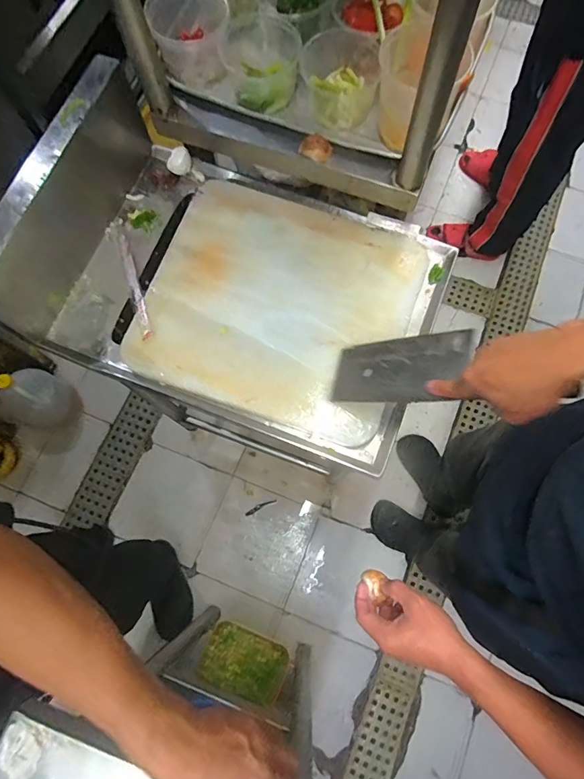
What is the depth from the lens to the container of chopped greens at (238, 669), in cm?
104.4
